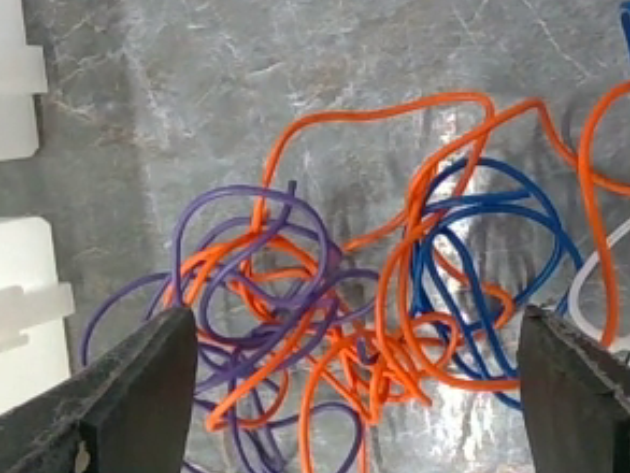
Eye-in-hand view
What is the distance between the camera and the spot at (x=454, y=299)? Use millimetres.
Somewhere near 199 mm.

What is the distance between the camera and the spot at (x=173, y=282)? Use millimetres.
Somewhere near 237 mm.

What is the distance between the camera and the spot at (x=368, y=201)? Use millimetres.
Somewhere near 213 mm.

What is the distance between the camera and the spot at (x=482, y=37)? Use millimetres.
Somewhere near 191 mm.

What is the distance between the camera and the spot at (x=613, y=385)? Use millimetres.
Somewhere near 103 mm.

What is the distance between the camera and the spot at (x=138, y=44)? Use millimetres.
Somewhere near 244 mm.

